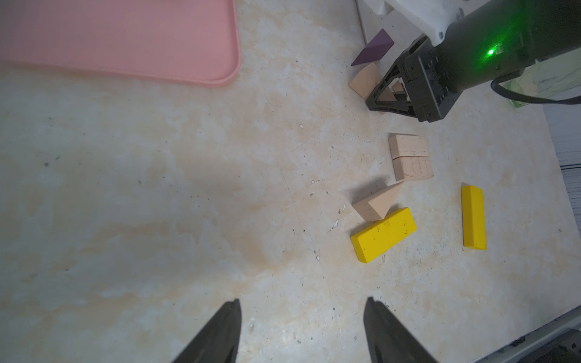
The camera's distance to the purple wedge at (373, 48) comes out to 11.0 inches.
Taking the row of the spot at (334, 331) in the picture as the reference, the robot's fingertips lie above it.
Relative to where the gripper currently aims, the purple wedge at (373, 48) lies 4.3 inches right and 4.8 inches up.
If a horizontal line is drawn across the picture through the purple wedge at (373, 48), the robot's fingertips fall below it.
